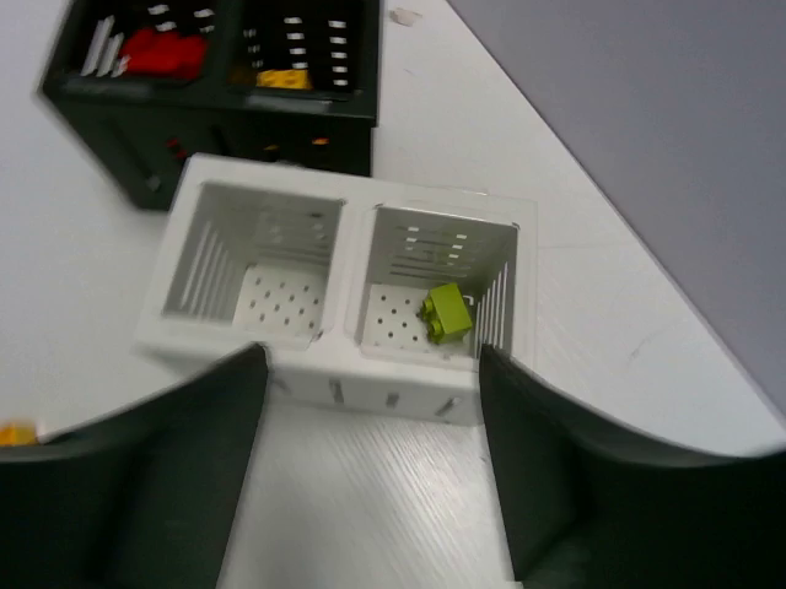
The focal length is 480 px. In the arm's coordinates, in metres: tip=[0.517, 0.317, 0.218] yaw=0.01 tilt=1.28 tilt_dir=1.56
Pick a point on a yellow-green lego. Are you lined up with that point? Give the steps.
Yellow-green lego: at (446, 318)
Spot straight below the gripper: (358, 435)
Gap right in the picture ≈ 0.053 m
Gap up in the picture ≈ 0.067 m
Picture right, in the arm's axes = (cos(yaw), sin(yaw)) = (cos(0.01), sin(0.01)) = (1.000, 0.010)
Picture up, in the arm's axes = (-sin(yaw), cos(yaw)) = (-0.010, 1.000)
Move = gap right × picture right + gap up × picture up = 0.053 × (1.000, 0.010) + 0.067 × (-0.010, 1.000) = (0.052, 0.068) m
Target = tip + move = (0.517, 0.317) + (0.052, 0.068) = (0.569, 0.385) m
Distance to move = √(0.052² + 0.068²) = 0.086 m
Lined up (within 0.02 m)? 0.086 ≥ 0.02, so no
